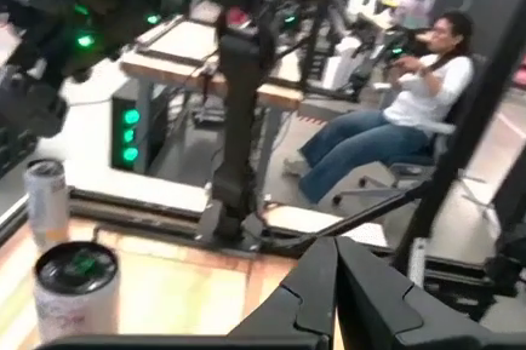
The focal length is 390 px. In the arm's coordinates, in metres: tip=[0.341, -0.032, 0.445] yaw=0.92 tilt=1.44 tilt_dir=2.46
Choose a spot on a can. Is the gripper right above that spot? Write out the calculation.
Can: at (75, 269)
Going straight down, the gripper lands: below the image
Offset right in the image ≈ -0.139 m
Offset up in the image ≈ 0.128 m
Image right, in the arm's axes = (cos(yaw), sin(yaw)) = (cos(0.92), sin(0.92)) = (0.606, 0.796)
Image up, in the arm's axes = (-sin(yaw), cos(yaw)) = (-0.796, 0.606)
Move = offset right · image right + offset up · image up = -0.139 · (0.606, 0.796) + 0.128 · (-0.796, 0.606) = (-0.186, -0.033) m
New position = tip + move = (0.341, -0.032) + (-0.186, -0.033) = (0.155, -0.065) m
Length of the move = √((-0.186)² + (-0.033)²) = 0.189 m
Lined up (within 0.02 m)? 0.189 ≥ 0.02, so no
